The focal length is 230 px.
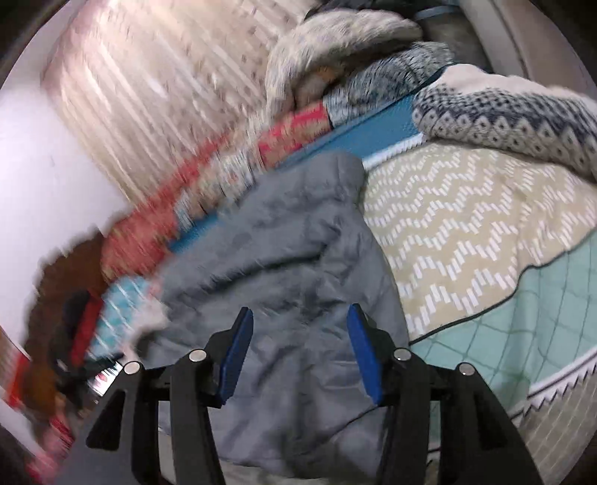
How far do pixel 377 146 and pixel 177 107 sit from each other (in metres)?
1.25

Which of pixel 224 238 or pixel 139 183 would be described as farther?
pixel 139 183

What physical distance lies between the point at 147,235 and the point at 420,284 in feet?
3.86

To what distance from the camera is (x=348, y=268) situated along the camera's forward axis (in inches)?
8.33

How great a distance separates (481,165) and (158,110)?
5.138 ft

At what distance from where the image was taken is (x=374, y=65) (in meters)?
0.47

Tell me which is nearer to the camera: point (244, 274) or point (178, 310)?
point (244, 274)

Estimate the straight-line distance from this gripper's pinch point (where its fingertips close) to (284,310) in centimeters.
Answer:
11.5

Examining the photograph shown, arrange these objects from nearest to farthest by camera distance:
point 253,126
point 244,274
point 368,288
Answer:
point 368,288
point 244,274
point 253,126

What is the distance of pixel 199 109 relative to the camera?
103.9cm

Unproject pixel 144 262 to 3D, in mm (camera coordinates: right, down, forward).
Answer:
(-756, 34, 934)

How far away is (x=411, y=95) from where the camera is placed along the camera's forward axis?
449mm

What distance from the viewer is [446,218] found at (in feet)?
0.65

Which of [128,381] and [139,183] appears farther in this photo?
[139,183]

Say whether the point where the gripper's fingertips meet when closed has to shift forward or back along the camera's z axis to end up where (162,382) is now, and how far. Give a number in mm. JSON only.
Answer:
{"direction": "back", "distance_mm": 66}

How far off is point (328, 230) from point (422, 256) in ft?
0.33

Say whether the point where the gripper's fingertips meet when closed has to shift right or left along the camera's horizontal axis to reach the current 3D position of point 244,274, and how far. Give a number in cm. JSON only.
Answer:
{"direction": "left", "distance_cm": 7.8}

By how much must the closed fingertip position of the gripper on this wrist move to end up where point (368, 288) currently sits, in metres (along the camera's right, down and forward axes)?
(0.056, -0.009, 0.058)

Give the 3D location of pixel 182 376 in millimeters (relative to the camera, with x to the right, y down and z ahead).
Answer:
(-39, 40, 61)

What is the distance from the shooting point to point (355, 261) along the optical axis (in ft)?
0.69

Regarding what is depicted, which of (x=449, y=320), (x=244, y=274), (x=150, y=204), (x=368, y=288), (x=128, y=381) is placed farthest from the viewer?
(x=150, y=204)

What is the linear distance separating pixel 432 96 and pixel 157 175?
164.6 cm

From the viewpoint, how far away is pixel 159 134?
1.12m

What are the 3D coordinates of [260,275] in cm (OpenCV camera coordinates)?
(-5.0, 2.6, 29.2)

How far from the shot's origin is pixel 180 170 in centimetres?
121.2

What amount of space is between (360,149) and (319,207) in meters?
0.26

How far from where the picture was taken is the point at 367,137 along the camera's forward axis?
0.46 m
